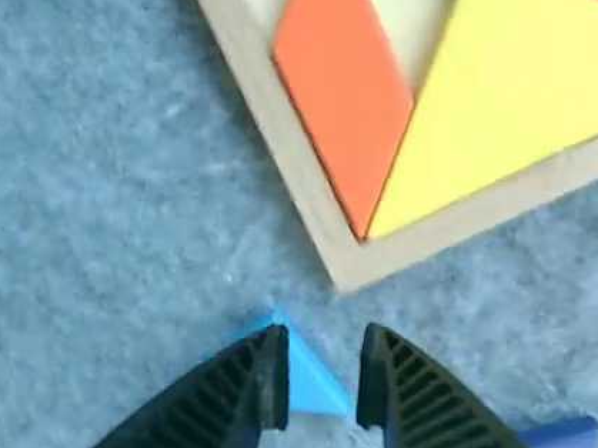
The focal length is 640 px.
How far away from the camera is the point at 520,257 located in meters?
0.163

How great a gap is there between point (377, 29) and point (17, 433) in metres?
0.141

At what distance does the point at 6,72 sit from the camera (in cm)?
15.7

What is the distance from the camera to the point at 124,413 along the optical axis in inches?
6.94

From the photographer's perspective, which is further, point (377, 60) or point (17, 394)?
point (17, 394)

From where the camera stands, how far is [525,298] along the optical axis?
165 millimetres

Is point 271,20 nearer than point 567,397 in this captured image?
Yes

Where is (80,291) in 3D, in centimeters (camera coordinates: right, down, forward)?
(-5.6, 1.7, 16.9)

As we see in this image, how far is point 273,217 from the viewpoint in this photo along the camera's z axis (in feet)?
0.534

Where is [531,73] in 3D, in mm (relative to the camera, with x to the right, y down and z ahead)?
(52, -34, 143)

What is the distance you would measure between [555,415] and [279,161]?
0.333 ft

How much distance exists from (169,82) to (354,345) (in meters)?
0.082

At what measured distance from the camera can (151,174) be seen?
16.2cm

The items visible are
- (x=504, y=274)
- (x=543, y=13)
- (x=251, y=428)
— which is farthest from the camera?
(x=504, y=274)

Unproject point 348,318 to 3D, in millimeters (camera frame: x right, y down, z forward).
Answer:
(13, 25, 168)

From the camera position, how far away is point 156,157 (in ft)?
0.527

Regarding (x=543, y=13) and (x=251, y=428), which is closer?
(x=251, y=428)

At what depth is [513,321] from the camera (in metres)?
0.166

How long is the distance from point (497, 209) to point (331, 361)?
0.059m

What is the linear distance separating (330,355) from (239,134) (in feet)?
0.205

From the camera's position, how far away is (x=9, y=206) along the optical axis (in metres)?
0.164

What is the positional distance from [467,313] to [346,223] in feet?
0.138

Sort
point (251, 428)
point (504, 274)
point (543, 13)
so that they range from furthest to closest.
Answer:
point (504, 274) → point (543, 13) → point (251, 428)
